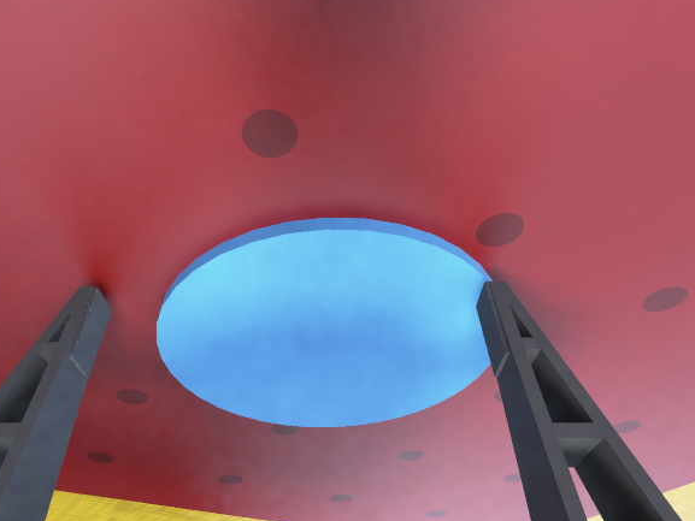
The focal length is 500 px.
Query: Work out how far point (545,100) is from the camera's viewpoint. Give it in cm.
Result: It's about 9.8 centimetres away.
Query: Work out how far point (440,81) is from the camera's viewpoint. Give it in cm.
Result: It's about 9.3 centimetres away.
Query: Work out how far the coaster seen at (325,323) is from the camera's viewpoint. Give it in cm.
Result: It's about 13.8 centimetres away.
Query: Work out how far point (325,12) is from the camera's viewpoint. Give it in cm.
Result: It's about 8.2 centimetres away.
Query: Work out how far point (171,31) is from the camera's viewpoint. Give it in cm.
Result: It's about 8.2 centimetres away.
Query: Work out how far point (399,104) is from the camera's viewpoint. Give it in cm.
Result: It's about 9.6 centimetres away.
